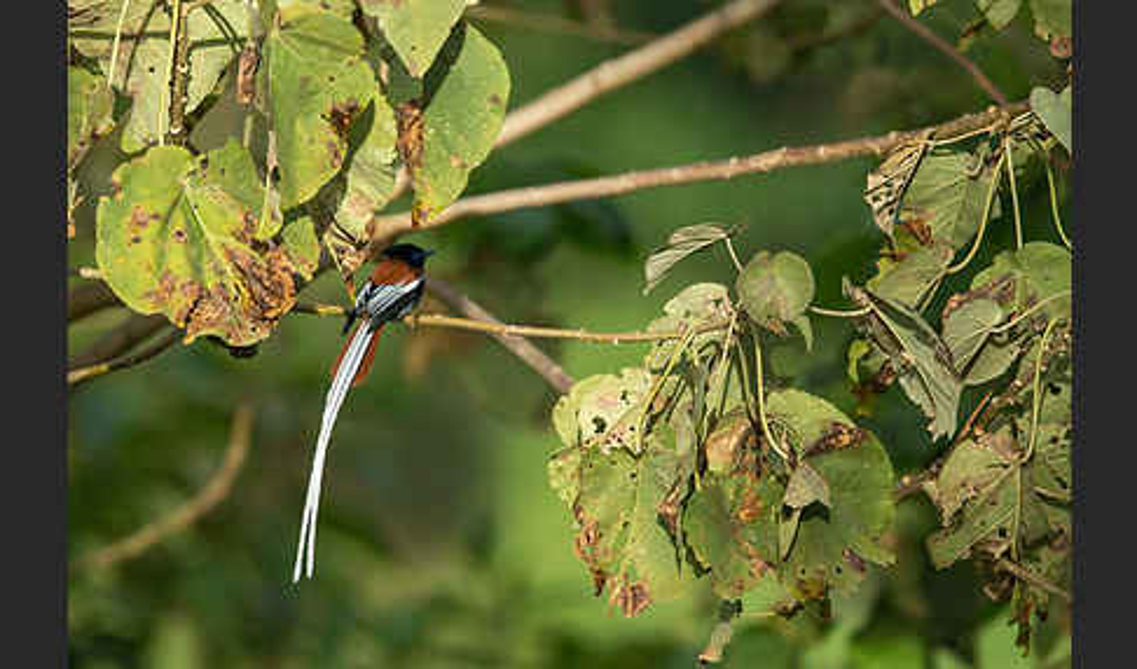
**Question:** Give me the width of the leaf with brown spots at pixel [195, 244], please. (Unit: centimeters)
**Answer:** Approx. 17.9 cm.

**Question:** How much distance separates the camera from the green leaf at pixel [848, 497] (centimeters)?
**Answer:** Approx. 185.0 cm.

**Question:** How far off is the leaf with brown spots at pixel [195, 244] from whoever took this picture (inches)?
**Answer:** Approx. 71.4 in.

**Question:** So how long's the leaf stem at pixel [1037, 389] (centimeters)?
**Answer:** Approx. 12.3 cm.

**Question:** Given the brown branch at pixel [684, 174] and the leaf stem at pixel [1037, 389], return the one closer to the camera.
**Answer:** The leaf stem.

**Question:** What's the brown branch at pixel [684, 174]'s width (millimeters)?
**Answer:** Approx. 21 mm.

